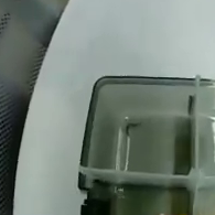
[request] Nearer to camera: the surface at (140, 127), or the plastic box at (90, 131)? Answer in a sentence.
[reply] Checking the surface at (140, 127) against the plastic box at (90, 131), the one with less depth is the plastic box at (90, 131).
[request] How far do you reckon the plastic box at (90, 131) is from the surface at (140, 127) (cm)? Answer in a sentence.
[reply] The plastic box at (90, 131) and the surface at (140, 127) sit about 5.1 cm from each other.
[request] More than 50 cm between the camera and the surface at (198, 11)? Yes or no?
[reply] No.
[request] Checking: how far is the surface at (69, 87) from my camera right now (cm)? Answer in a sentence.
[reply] The range from the camera to the surface at (69, 87) is 19.8 cm.
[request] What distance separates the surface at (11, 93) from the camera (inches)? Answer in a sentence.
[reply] Measured from the camera, the surface at (11, 93) is 8.8 in away.
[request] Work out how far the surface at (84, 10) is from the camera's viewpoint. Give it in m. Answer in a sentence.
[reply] The z-distance from the camera to the surface at (84, 10) is 0.239 m.
